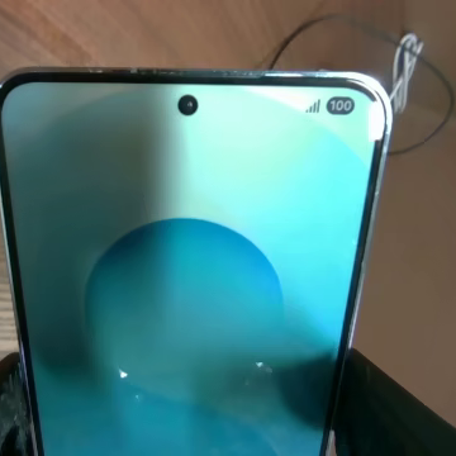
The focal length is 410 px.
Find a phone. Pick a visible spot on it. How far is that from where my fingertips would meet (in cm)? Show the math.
Where the fingertips would meet: at (178, 374), depth ~ 9.5 cm
Phone: at (190, 177), depth ~ 7.9 cm
Ahead = object depth - fingertip depth = 7.9 - 9.5 = -1.6 cm
Right of the fingertips ~ 0.3 cm
Down from the fingertips ~ -4.3 cm
Straight-line distance = sqrt(ahead**2 + right**2 + down**2) = sqrt((-1.6)**2 + 0.3**2 + (-4.3)**2) = 4.6 cm
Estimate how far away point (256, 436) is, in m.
0.097
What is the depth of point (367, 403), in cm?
7.1
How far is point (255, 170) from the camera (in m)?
0.078
